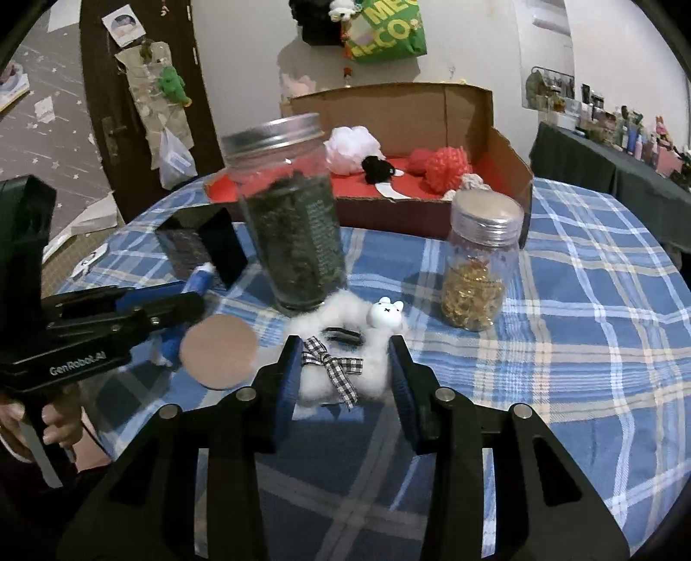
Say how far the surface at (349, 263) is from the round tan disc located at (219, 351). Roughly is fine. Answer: ~5 inches
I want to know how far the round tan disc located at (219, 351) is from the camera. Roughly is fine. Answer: ~6 inches
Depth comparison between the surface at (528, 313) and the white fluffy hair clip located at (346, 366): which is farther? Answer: the surface at (528, 313)
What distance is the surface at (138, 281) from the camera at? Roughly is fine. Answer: ~10 inches
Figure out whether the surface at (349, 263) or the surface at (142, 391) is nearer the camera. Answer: the surface at (142, 391)
